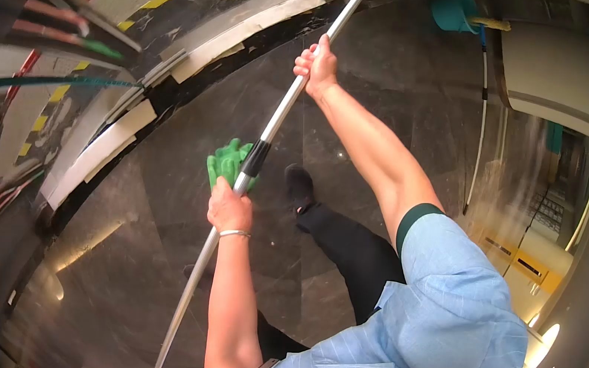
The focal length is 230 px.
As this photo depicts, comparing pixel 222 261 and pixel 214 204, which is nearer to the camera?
pixel 222 261

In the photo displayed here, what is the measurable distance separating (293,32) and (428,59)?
76.2 cm

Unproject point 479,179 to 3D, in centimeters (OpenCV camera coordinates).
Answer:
(173.0, -2.3, 162.5)

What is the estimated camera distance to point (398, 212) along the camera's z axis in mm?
282

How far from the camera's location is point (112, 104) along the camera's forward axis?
1.724 feet

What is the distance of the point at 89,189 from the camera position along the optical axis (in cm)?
59.2

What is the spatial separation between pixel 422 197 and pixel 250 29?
0.695 meters

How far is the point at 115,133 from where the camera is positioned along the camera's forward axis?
57.6 cm

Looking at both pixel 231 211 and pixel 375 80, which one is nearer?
pixel 231 211

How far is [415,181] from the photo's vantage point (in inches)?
11.14

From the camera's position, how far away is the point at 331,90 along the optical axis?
381 mm

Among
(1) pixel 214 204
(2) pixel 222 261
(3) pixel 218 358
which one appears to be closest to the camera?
(3) pixel 218 358

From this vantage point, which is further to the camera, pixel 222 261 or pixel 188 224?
pixel 188 224

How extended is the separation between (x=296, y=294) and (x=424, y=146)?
1044 mm

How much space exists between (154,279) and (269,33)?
111.2cm

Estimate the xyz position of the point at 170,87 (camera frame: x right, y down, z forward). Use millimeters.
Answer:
(-392, -304, 600)

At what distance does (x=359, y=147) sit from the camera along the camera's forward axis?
0.353m

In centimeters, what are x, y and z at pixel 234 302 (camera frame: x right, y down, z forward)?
(-9.6, 19.0, 32.1)

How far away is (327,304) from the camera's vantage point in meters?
1.279

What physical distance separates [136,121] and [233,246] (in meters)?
0.554

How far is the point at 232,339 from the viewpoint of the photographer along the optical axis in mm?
281

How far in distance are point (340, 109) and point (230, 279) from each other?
1.119 feet

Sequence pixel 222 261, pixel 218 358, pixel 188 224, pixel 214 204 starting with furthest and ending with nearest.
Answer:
pixel 188 224 → pixel 214 204 → pixel 222 261 → pixel 218 358
